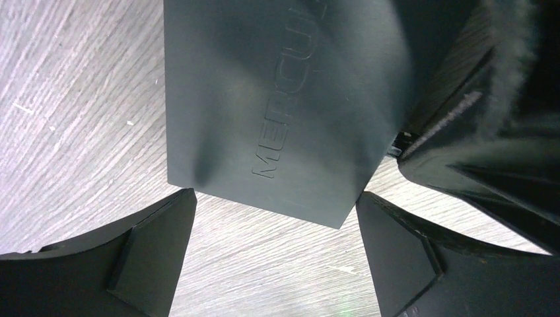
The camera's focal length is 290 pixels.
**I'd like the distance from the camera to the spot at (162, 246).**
10.6 centimeters

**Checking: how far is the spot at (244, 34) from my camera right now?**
10.1 centimeters

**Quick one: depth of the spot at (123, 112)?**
16.1 centimeters

